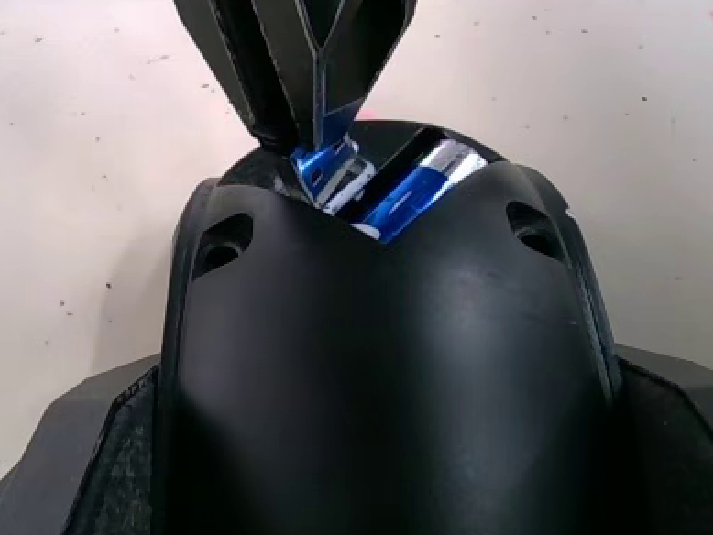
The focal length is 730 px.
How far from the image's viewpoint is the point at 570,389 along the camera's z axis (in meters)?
0.086

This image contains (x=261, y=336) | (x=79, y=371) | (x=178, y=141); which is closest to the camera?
(x=261, y=336)

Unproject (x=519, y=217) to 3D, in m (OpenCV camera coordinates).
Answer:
(0.023, -0.007, 0.104)

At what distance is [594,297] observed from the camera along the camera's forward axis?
0.324ft

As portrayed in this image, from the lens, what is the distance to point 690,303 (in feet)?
0.384

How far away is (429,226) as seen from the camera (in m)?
0.094

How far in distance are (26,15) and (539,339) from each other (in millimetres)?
137

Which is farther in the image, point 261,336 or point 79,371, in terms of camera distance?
point 79,371

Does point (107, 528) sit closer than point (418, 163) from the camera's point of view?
Yes

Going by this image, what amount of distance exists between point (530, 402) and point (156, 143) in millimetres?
88

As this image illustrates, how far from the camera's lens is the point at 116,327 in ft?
0.375

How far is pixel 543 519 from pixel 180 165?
0.091 meters

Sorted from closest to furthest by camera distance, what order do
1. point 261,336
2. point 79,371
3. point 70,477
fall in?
point 70,477, point 261,336, point 79,371

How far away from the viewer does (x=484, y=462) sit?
7.8 centimetres

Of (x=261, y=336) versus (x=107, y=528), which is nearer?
(x=107, y=528)

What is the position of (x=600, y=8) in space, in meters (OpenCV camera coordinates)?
(0.053, -0.056, 0.161)

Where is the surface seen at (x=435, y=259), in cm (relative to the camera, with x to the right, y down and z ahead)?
(1.0, -0.1, 9.1)

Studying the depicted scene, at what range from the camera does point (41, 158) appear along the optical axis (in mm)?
135

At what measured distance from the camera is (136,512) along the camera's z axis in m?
0.073

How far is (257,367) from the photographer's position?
8.3 centimetres

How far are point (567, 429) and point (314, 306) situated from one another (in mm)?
32

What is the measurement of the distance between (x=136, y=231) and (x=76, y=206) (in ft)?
0.045
